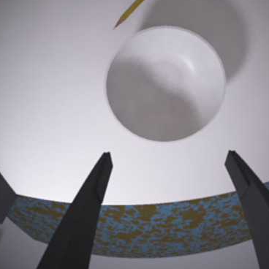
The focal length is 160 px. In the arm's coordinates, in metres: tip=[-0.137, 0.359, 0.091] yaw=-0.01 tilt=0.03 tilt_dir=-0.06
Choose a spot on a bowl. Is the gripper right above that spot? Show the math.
Bowl: pixel (164, 84)
Spot straight below the gripper: (160, 93)
Error right in the image ~ 0.007 m
Error up in the image ~ 0.015 m
Image right, in the arm's axes = (cos(yaw), sin(yaw)) = (cos(-0.01), sin(-0.01)) = (1.000, -0.010)
Image up, in the arm's axes = (-sin(yaw), cos(yaw)) = (0.010, 1.000)
Move = error right * image right + error up * image up = 0.007 * (1.000, -0.010) + 0.015 * (0.010, 1.000) = (0.007, 0.015) m
Goal = tip + move = (-0.137, 0.359) + (0.007, 0.015) = (-0.130, 0.374) m
Distance to move = sqrt(0.007**2 + 0.015**2) = 0.017 m
Lined up (within 0.02 m)? 0.017 < 0.02, so yes
